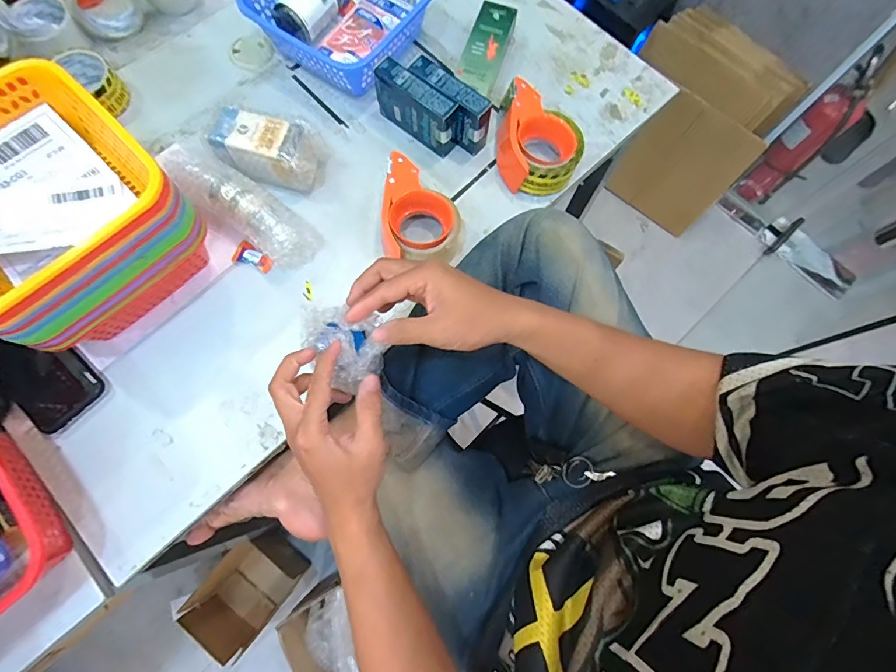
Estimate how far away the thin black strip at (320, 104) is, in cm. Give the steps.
Edge pixels: (291, 75), (348, 129)
Physical size ~ 11.7 cm
Size in the image = sqrt((348 - 291)**2 + (129 - 75)**2) = 79 px
Focal length ~ 440 px
Distance from the camera = focal length * physical size / size in the image = 440 * 11.7 / 79 = 65.2 cm
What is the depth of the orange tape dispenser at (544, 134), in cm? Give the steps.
Edge pixels: (525, 80), (525, 194)
Physical size ~ 15.9 cm
Size in the image = 194 - 80 = 114 px
Distance from the camera = focal length * physical size / size in the image = 440 * 15.9 / 114 = 61.4 cm
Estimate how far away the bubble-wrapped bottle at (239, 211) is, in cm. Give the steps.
Edge pixels: (159, 154), (313, 258)
Physical size ~ 24.5 cm
Size in the image = sqrt((313 - 159)**2 + (258 - 154)**2) = 186 px
Distance from the camera = focal length * physical size / size in the image = 440 * 24.5 / 186 = 58.0 cm
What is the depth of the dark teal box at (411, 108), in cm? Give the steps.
Edge pixels: (375, 77), (454, 135)
Physical size ~ 13.6 cm
Size in the image = sqrt((454 - 375)**2 + (135 - 77)**2) = 98 px
Distance from the camera = focal length * physical size / size in the image = 440 * 13.6 / 98 = 61.1 cm
